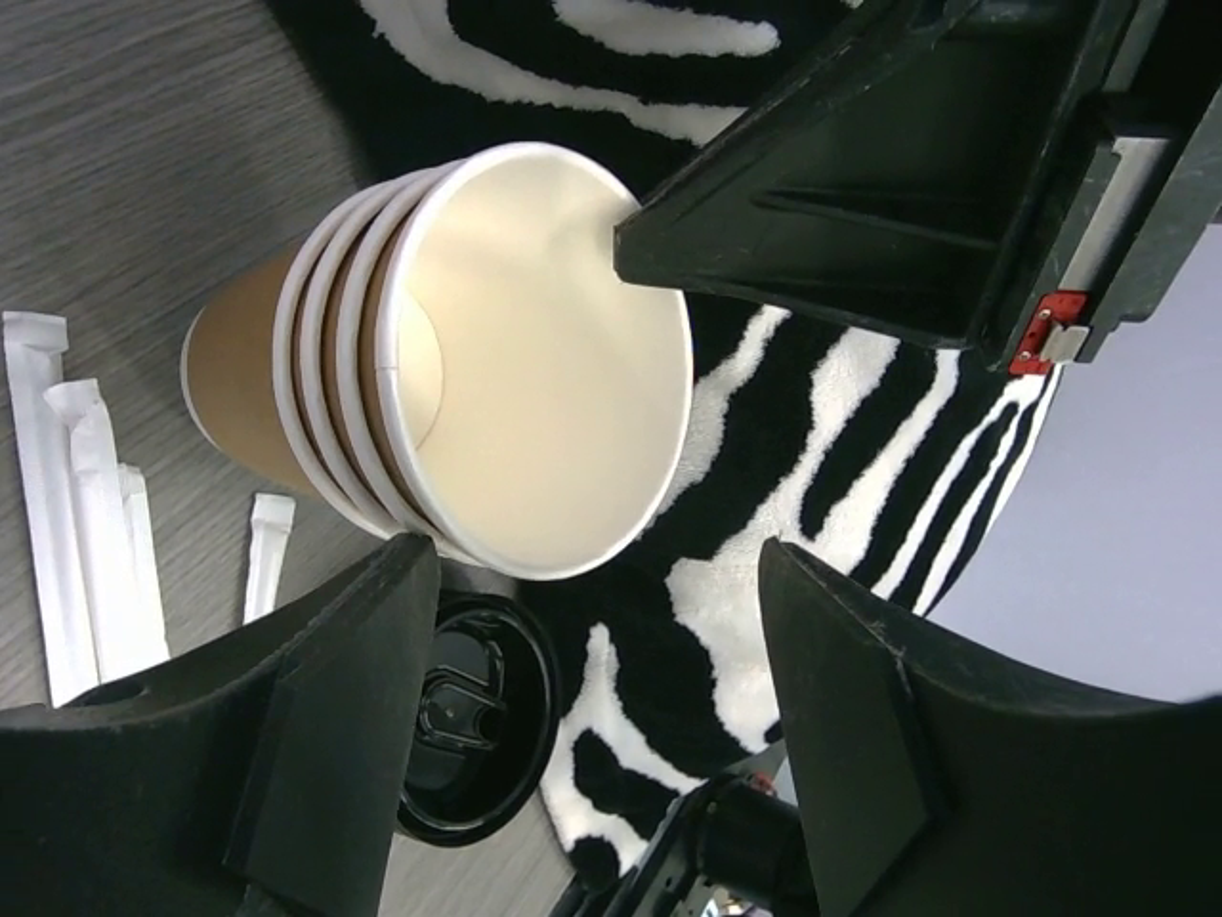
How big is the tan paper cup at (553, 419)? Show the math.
True size: about 8.4 cm
Endpoints: (439, 184), (618, 550)
Size in pixels = sqrt((618 - 439)^2 + (550 - 184)^2) = 407 px
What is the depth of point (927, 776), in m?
0.073
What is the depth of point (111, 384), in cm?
22.5
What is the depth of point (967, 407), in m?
0.310
